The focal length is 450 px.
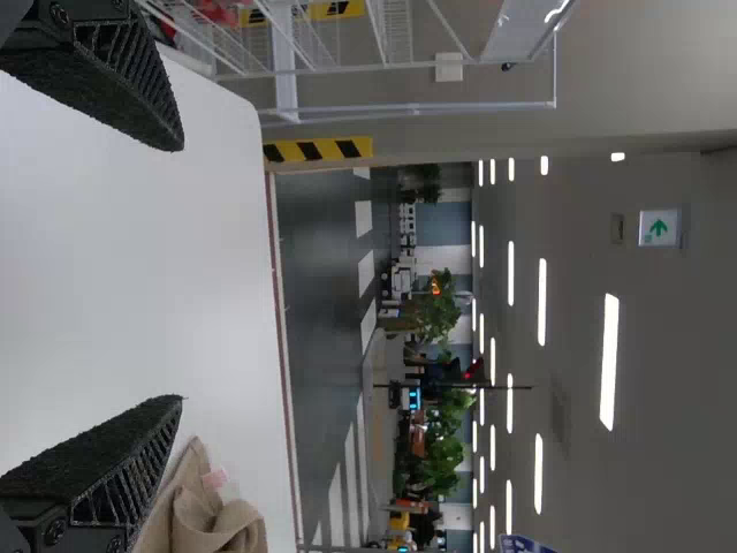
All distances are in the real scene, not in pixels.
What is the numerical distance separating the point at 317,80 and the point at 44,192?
6.632 ft

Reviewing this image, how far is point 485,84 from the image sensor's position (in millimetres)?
2010

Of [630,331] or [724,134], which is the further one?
[630,331]

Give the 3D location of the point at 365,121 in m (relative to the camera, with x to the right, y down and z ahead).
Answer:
(-0.010, -0.703, 2.109)

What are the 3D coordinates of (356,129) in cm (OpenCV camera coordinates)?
(-5.3, -67.0, 212.4)

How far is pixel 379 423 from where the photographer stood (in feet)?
26.675

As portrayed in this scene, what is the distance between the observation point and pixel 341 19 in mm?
2055

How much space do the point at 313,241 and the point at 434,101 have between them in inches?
95.73

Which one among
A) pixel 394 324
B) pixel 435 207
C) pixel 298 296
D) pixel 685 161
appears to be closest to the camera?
pixel 685 161

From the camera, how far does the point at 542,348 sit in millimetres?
6647

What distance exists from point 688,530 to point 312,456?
112.21 inches

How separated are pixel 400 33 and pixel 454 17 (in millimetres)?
250

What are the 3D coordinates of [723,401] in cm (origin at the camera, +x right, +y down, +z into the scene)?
(207.2, 75.4, 260.5)

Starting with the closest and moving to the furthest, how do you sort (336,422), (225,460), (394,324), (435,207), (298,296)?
(225,460), (298,296), (336,422), (394,324), (435,207)

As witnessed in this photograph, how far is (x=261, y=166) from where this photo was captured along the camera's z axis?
672mm

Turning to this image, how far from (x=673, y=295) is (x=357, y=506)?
4939 mm

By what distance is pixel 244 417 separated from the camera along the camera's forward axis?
594mm

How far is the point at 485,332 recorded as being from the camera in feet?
35.159

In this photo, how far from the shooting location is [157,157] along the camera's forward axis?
410mm

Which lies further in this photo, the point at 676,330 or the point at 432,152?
the point at 676,330

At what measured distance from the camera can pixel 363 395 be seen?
22.763ft

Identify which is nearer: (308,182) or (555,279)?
(308,182)

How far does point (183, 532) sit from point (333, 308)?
15.364ft
